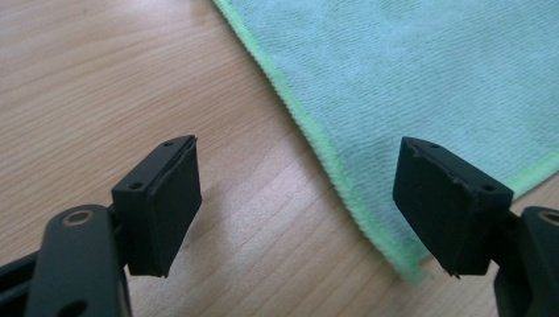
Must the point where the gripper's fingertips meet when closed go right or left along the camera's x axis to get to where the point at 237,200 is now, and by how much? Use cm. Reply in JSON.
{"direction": "left", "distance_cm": 2.2}

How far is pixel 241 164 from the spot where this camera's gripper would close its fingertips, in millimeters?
27

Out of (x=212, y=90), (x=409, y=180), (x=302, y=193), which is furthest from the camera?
(x=212, y=90)

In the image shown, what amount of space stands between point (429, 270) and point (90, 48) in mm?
190

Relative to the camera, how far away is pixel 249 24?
15.6 centimetres

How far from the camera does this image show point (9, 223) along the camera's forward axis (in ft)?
0.359

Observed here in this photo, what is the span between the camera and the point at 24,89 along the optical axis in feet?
0.450

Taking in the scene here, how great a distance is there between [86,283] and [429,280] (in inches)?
4.20

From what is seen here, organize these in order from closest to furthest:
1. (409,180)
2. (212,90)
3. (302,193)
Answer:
(409,180), (302,193), (212,90)

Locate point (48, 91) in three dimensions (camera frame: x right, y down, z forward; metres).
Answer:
(-0.112, -0.032, 0.137)

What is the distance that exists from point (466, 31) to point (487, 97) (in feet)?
0.162

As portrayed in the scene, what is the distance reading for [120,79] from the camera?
0.141m

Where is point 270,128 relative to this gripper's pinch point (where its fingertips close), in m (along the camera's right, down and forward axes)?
(-0.009, -0.009, 0.023)

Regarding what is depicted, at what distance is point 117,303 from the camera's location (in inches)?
1.81

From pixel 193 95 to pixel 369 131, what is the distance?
3.28 inches

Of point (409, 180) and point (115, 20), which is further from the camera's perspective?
point (115, 20)

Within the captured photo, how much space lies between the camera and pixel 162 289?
0.331ft

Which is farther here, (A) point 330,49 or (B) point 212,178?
(A) point 330,49

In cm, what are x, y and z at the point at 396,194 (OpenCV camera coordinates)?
(4.0, 1.2, 9.9)

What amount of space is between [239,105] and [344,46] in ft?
0.208

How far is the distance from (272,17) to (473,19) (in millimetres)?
115

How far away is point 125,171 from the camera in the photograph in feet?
0.394

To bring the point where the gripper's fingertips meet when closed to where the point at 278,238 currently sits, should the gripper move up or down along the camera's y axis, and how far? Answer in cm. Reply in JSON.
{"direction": "down", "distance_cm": 3.5}

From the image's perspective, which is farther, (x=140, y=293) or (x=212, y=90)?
(x=212, y=90)

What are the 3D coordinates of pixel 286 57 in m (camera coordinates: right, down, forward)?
(0.003, -0.050, 0.142)

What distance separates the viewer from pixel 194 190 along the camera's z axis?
93 millimetres

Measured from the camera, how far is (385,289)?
0.103 metres
